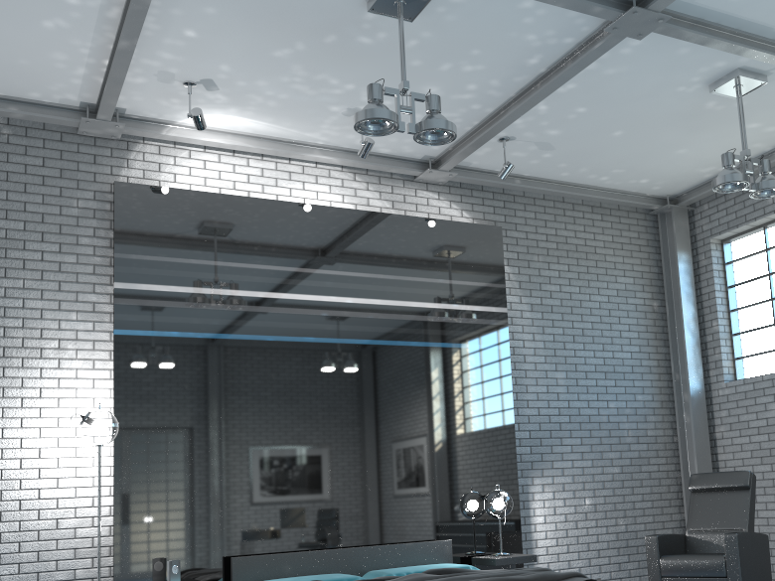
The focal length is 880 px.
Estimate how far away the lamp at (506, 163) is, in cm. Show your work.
Edge pixels: (505, 136), (504, 179)
True size ≈ 37.2 cm
Size in pixels = sqrt((505 - 504)^2 + (179 - 136)^2) = 43 px
Depth = focal length * true size / size in pixels = 880 * 37.2 / 43 = 761.3 cm
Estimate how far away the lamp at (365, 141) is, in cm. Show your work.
Edge pixels: (360, 112), (362, 158)
True size ≈ 36.4 cm
Size in pixels = sqrt((362 - 360)^2 + (158 - 112)^2) = 46 px
Depth = focal length * true size / size in pixels = 880 * 36.4 / 46 = 696.3 cm
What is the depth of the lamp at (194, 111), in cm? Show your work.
Edge pixels: (189, 80), (198, 130)
True size ≈ 35.8 cm
Size in pixels = sqrt((198 - 189)^2 + (130 - 80)^2) = 51 px
Depth = focal length * true size / size in pixels = 880 * 35.8 / 51 = 617.7 cm
